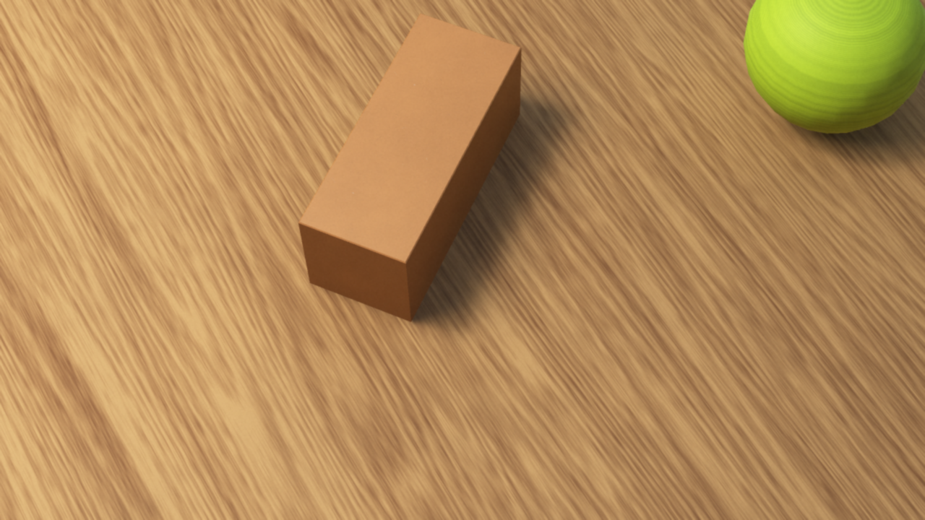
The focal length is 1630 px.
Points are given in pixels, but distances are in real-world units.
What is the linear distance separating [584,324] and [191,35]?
21.8cm

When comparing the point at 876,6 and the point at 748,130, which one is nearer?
the point at 876,6

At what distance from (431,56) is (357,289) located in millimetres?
97

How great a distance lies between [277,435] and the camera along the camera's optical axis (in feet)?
2.00

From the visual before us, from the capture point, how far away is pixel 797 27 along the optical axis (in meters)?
0.63

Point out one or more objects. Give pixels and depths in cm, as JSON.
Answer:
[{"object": "block", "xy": [412, 167], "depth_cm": 61.5}]

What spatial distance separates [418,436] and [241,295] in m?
0.09

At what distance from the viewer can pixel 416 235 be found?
599 millimetres

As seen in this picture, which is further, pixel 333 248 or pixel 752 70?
pixel 752 70

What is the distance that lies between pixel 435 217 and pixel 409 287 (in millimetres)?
28

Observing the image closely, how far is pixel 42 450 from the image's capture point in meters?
0.61

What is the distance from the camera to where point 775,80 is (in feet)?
2.10

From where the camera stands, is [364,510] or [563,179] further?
[563,179]

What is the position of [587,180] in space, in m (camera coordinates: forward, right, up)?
(0.665, 0.051, 0.033)

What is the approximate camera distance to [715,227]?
25.68 inches

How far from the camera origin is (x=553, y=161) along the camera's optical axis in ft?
2.20

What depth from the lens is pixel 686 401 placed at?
613 mm

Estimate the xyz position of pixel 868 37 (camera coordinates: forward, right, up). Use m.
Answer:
(0.622, 0.155, 0.085)
